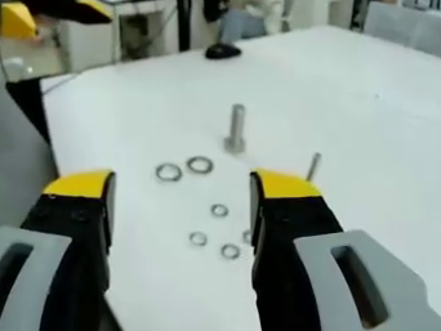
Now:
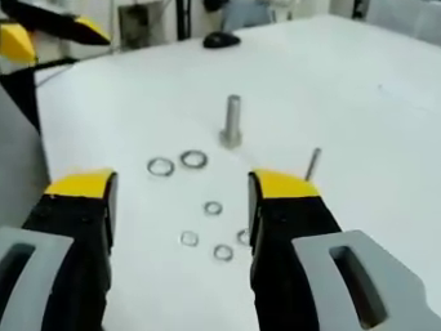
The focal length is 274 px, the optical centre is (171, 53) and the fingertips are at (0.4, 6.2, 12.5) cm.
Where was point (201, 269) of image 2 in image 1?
[208, 269]
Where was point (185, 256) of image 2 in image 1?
[192, 257]
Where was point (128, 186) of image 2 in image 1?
[134, 189]
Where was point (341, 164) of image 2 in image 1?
[339, 170]
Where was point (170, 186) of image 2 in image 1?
[178, 190]
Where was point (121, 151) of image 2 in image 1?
[128, 158]
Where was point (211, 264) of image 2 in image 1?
[219, 263]
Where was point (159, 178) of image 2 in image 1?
[167, 183]
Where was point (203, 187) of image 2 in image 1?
[209, 191]
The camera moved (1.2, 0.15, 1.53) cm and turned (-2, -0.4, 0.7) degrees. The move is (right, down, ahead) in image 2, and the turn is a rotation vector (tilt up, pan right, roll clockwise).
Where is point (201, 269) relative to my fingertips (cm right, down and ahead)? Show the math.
Same point in image 1: (208, 269)
Lens distortion: large, but it has little effect on this depth
With the camera's turn undone = (208, 269) rotated by (2, 0.4, -0.7) degrees = (211, 254)
Parallax in y = 254 - 269 = -15 px
Pixels from centre = 254 - 53 = 201 px
Depth = (focal length * move down - pixels from centre * move ahead) / parallax = (274 * 0.15 - 201 * 1.53) / (-15) = (41.1 - 307.53) / (-15) = -266.43 / (-15) = 17.8 cm
Right of the camera ≈ 2.6 cm
Down from the camera ≈ 18.5 cm
From the fingertips = (right, down, depth) - fingertips = (2.6, 18.5, 17.8) - (0.4, 6.2, 12.5) = (2.2, 12.3, 5.3) cm
Between the fingers? no
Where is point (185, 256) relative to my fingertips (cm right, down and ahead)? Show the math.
Same point in image 1: (192, 257)
Lens distortion: too large to triangulate
Depth ≈ 18.5 cm
Right of the camera ≈ 1.1 cm
Down from the camera ≈ 17.4 cm
From the fingertips = (right, down, depth) - fingertips = (1.1, 17.4, 18.5) - (0.4, 6.2, 12.5) = (0.7, 11.2, 6.0) cm
Between the fingers? no
